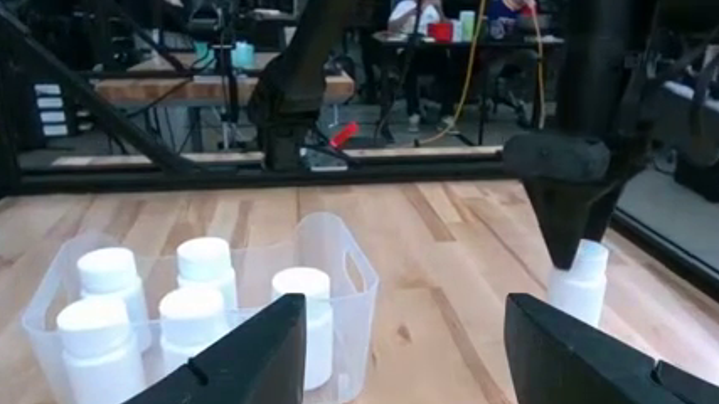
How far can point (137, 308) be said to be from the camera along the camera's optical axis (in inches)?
12.11

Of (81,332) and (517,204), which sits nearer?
(81,332)

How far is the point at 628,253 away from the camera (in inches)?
22.16

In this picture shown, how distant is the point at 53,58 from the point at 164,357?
530 mm

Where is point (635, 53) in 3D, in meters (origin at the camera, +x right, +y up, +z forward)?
(0.163, 0.088, 0.325)

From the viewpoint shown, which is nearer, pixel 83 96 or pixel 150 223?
pixel 150 223

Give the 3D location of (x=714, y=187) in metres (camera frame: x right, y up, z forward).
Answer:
(2.081, 0.083, 3.170)

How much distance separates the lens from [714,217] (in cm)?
296.8

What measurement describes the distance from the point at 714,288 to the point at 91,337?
49.1 cm

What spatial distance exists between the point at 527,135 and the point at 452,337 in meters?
0.173

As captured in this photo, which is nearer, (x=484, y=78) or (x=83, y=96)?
(x=83, y=96)

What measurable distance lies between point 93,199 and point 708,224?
311.1 centimetres

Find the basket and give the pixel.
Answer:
(354, 293)

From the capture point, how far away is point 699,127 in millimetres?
315

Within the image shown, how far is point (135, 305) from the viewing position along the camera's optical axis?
1.004 ft

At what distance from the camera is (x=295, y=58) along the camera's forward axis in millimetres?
659

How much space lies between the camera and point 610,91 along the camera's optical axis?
333mm

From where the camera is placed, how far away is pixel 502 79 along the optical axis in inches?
193.44
